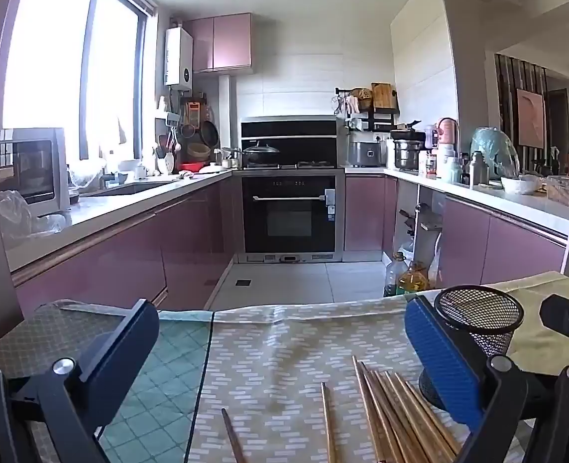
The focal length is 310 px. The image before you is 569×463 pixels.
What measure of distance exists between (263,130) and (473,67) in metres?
1.92

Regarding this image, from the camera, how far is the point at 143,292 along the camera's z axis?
0.98 meters

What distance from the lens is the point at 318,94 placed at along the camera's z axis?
9.037 ft

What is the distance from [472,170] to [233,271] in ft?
6.18

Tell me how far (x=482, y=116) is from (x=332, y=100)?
5.033ft

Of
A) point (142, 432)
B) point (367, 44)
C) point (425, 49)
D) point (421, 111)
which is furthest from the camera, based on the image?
point (367, 44)

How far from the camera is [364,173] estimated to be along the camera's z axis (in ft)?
7.79

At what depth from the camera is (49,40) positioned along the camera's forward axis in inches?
38.28

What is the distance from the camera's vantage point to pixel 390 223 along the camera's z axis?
7.779ft

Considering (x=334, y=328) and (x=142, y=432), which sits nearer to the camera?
(x=142, y=432)

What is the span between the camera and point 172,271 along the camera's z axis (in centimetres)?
126.9

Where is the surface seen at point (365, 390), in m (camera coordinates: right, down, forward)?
(0.079, 0.158, 0.266)

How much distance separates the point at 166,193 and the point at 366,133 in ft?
7.21

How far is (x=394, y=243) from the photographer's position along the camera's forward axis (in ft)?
7.42

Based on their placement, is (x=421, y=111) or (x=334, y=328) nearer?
(x=334, y=328)

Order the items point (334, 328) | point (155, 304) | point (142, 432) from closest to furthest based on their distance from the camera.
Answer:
point (142, 432)
point (334, 328)
point (155, 304)

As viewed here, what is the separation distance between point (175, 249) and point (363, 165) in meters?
1.81

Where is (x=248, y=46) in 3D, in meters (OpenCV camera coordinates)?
(-0.329, -1.675, 2.407)

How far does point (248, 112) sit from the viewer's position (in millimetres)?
2828

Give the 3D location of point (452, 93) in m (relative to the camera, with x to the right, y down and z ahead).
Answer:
(1.093, -0.875, 1.622)

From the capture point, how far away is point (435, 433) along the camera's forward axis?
19.8 centimetres

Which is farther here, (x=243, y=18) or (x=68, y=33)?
(x=243, y=18)

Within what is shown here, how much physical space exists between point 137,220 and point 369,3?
2589 mm
